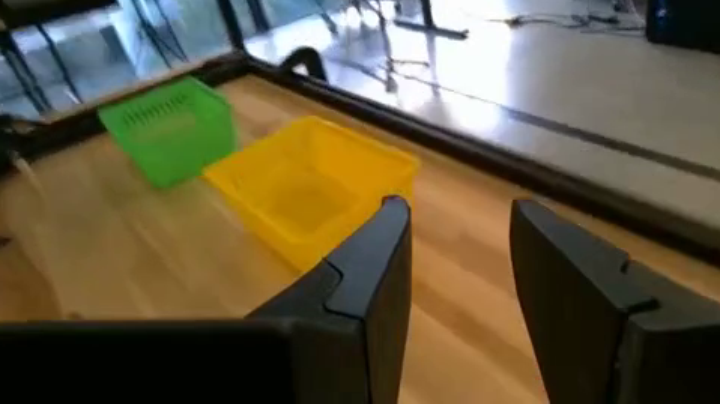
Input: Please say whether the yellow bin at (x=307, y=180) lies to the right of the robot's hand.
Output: no
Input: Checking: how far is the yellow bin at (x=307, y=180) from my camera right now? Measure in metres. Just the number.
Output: 0.46
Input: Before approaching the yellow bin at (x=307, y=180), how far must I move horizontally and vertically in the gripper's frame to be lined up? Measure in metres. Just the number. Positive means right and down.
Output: -0.12, 0.15
